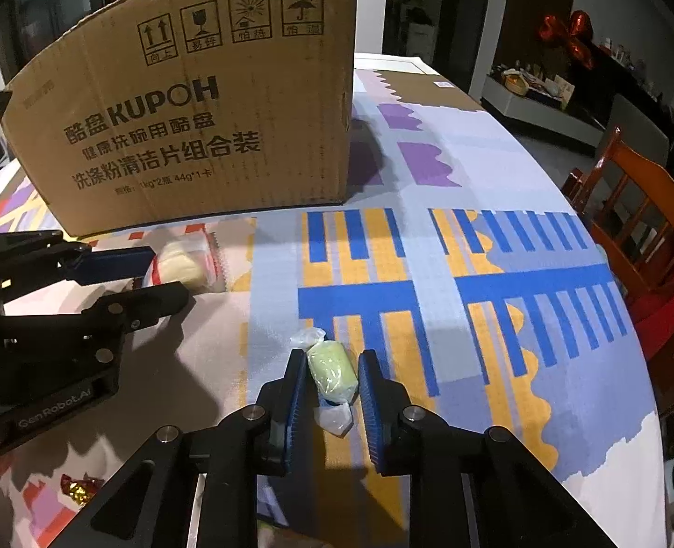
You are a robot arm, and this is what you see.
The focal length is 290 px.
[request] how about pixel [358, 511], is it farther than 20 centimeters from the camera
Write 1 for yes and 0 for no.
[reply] 0
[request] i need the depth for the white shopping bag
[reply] This image doesn't seem to have a white shopping bag in it.
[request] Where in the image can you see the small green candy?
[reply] [332, 373]
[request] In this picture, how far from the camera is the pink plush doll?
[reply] I can't see the pink plush doll here.
